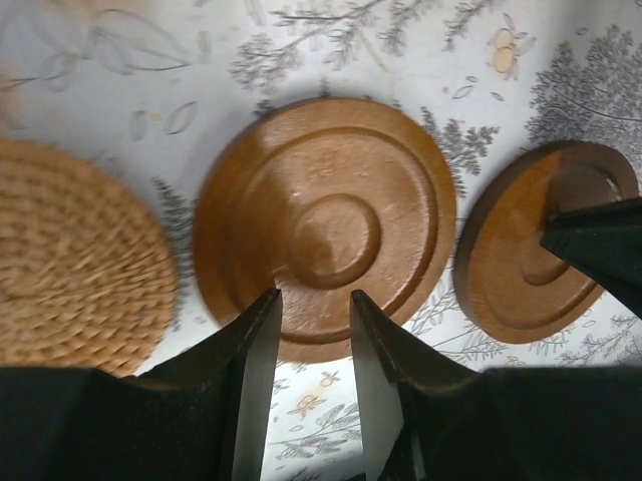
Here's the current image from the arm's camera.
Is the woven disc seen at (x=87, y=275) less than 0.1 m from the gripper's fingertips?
Yes
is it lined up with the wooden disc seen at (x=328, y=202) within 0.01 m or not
No
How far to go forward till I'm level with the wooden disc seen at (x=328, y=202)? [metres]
Counting only the direction the gripper points, the wooden disc seen at (x=328, y=202) is ahead of the jaw tips by 0.026 m.
